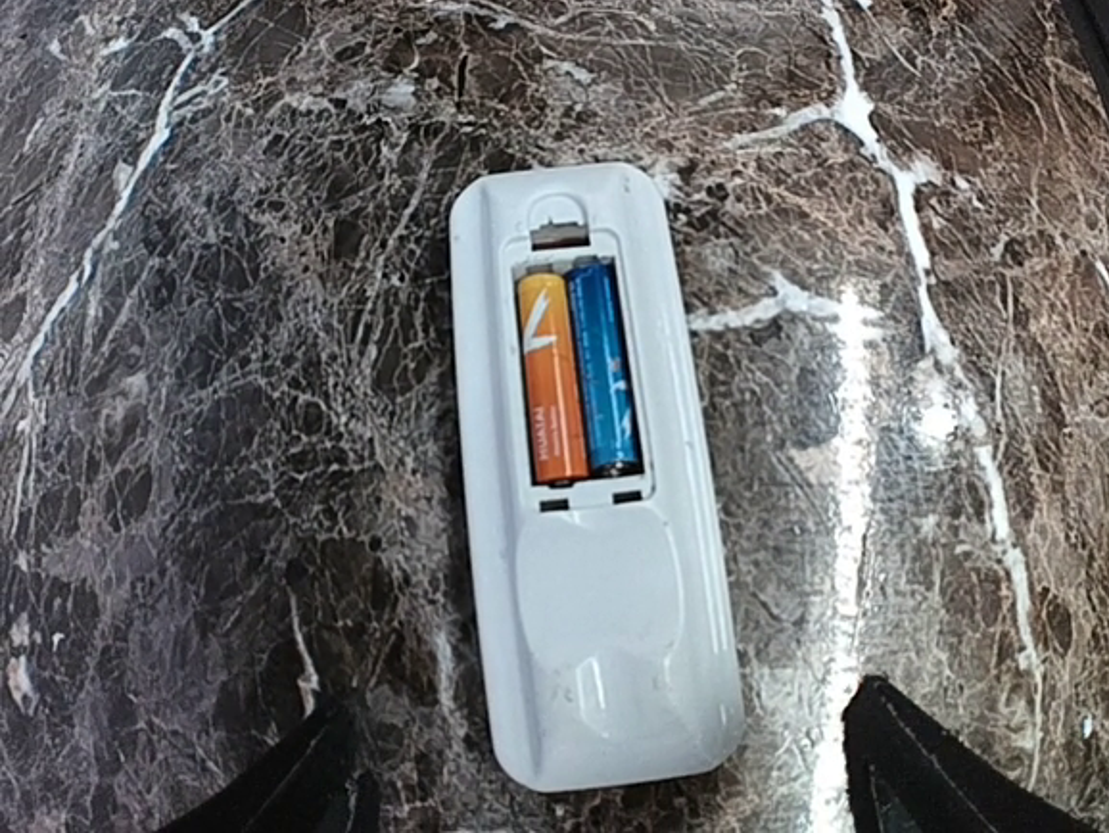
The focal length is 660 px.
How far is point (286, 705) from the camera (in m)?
0.124
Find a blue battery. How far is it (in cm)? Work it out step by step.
Pixel: (607, 402)
Edge pixels: (589, 266), (617, 475)
Apparent size = √((617 - 589)² + (475 - 266)²) = 211 px
True size ≈ 4.3 cm
Distance from the camera = focal length · true size / apparent size = 660 · 4.3 / 211 = 13.5 cm
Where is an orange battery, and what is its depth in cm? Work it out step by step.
Pixel: (551, 386)
Edge pixels: (539, 273), (562, 483)
Apparent size = √((562 - 539)² + (483 - 273)²) = 211 px
True size ≈ 4.3 cm
Distance from the camera = focal length · true size / apparent size = 660 · 4.3 / 211 = 13.5 cm
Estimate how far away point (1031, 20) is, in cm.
19.4
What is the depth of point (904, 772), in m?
0.069
